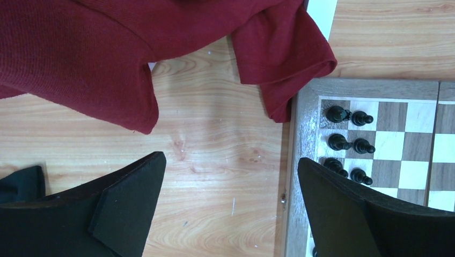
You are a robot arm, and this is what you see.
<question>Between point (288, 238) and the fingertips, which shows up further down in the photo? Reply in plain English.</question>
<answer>Point (288, 238) is further down in the photo.</answer>
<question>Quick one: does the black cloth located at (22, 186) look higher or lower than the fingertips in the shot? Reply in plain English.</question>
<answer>The black cloth located at (22, 186) is lower in the shot.</answer>
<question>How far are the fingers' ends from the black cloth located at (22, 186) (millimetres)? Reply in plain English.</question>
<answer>The separation between the fingertips and the black cloth located at (22, 186) measures 280 mm.</answer>
